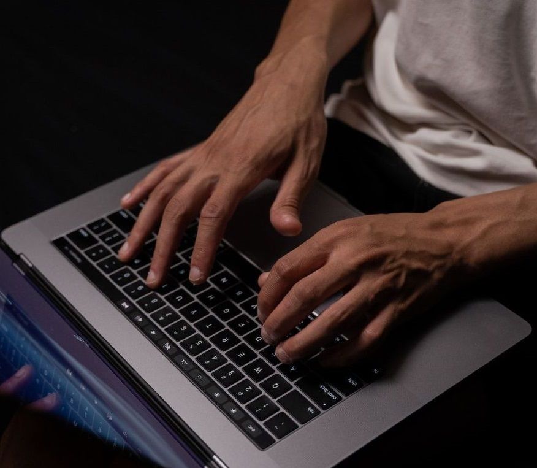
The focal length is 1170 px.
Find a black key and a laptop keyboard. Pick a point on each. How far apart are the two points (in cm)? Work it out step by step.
Black key: pixel (318, 391), depth ≈ 84.0 cm
Laptop keyboard: pixel (211, 330), depth ≈ 88.7 cm
Offset in the image plane ≈ 8.8 cm
Depth offset = 88.7 - 84.0 = 4.7 cm
Straight-line distance = √(offset in the image plane² + depth offset²) = √(8.8² + 4.7²) = 10.0 cm
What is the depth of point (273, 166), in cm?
97.1
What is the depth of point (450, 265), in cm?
88.9
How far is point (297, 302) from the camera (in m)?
0.851
